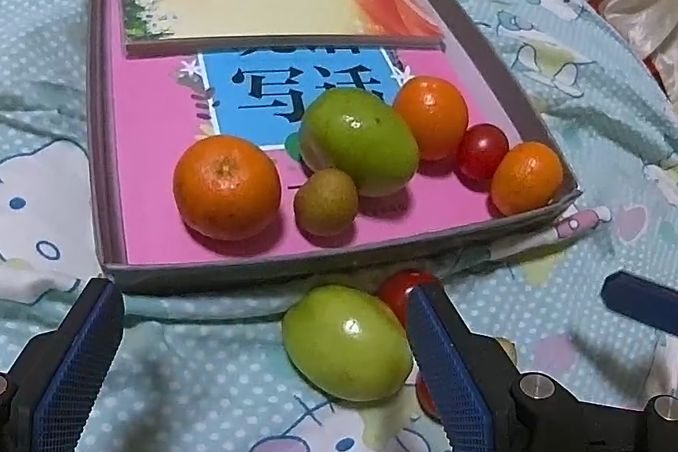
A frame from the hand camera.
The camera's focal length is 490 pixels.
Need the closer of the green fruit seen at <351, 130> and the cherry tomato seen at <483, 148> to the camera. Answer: The green fruit
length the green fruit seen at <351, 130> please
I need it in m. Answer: 0.053 m
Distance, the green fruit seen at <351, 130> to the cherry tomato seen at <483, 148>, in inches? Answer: 3.1 in
